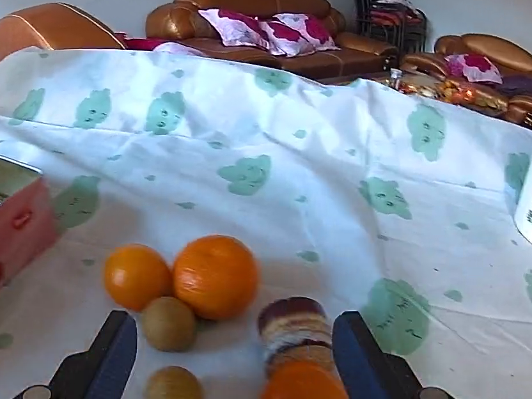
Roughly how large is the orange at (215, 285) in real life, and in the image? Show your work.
Actual span: about 4.4 cm
Edges: (215, 235), (215, 320)
Span in pixels = 320 - 235 = 85 px
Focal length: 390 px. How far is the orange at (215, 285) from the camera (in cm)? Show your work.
Depth = focal length * actual span / span in pixels = 390 * 4.4 / 85 = 20.2 cm
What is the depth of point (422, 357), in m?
0.182
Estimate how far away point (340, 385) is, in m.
0.147
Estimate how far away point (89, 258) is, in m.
0.240
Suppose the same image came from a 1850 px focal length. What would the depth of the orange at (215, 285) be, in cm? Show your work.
Depth = focal length * actual span / span in pixels = 1850 * 4.4 / 85 = 95.8 cm
